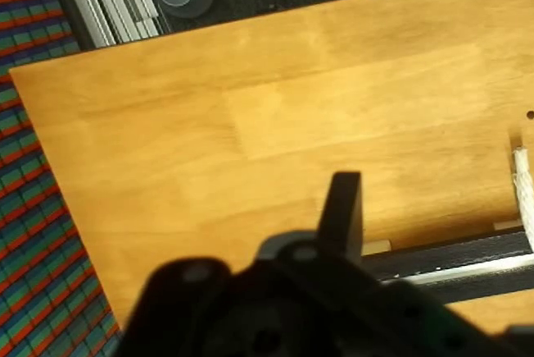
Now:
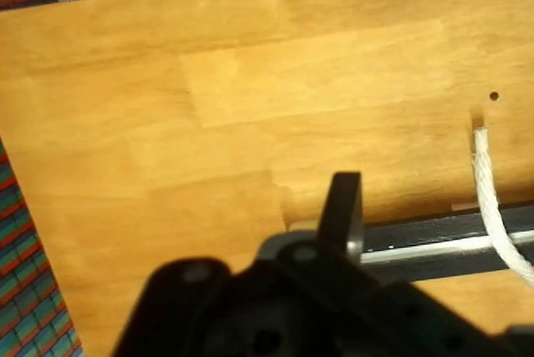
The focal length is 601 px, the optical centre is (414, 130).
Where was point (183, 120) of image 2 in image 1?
[229, 153]
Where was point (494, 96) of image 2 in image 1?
[531, 115]
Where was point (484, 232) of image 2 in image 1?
[529, 250]
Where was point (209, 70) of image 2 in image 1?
[252, 105]
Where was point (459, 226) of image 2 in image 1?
[503, 245]
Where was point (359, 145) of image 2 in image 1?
[400, 169]
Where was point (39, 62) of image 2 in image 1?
[90, 106]
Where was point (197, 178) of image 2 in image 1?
[244, 208]
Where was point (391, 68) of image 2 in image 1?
[428, 93]
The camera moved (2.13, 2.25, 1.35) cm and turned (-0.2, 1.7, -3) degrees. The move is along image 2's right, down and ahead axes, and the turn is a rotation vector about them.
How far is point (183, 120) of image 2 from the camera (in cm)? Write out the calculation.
Same point in image 1: (229, 153)
Lens distortion: small
With the camera's turn undone = (229, 153) rotated by (0.2, -1.7, 3) degrees = (208, 141)
Parallax in x = 208 - 183 = 25 px
Pixels from centre = 208 - 414 = -206 px
Depth = (focal length * move right - pixels from centre * move ahead) / parallax = (601 * 2.13 - (-206) * 1.35) / 25 = (1280.13 - (-278.1)) / 25 = 1558.23 / 25 = 62.3 cm
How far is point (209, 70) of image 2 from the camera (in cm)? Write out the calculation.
Same point in image 1: (252, 105)
Lens distortion: small
With the camera's turn undone = (252, 105) rotated by (0.2, -1.7, 3) degrees = (234, 94)
Parallax in x = 234 - 209 = 25 px
Pixels from centre = 234 - 414 = -180 px
Depth = (focal length * move right - pixels from centre * move ahead) / parallax = (601 * 2.13 - (-180) * 1.35) / 25 = (1280.13 - (-243)) / 25 = 1523.13 / 25 = 60.9 cm
